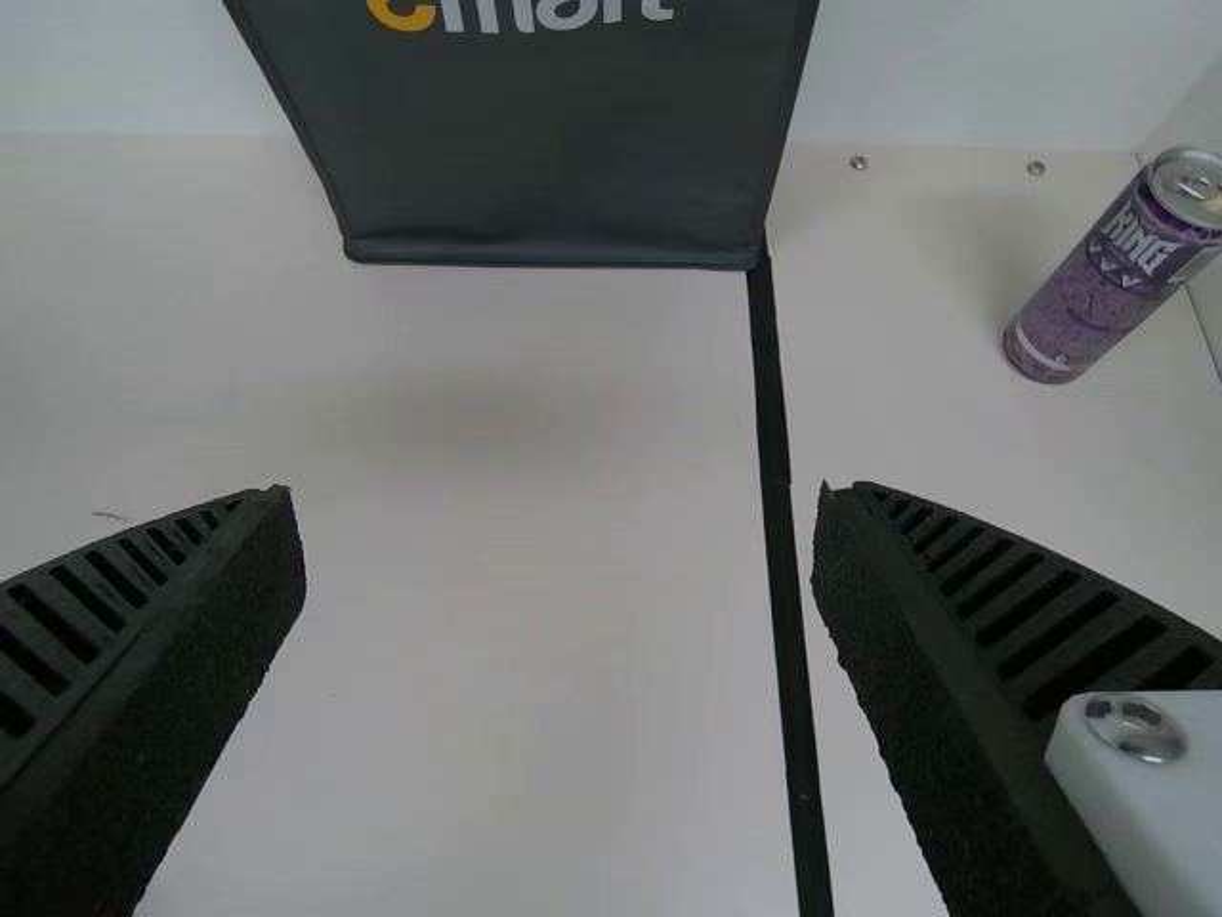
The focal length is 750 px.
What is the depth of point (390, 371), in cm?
50.0
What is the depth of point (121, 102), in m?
0.56
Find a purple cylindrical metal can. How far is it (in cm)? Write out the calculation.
Location: (1108, 287)
Endpoints: (1088, 231), (1161, 304)
Span in pixels = sqrt((1161 - 1088)^2 + (304 - 231)^2) = 103 px
Physical span ≈ 5.7 cm
Distance = focal length * physical span / span in pixels = 750 * 5.7 / 103 = 41.5 cm
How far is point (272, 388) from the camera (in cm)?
49.3
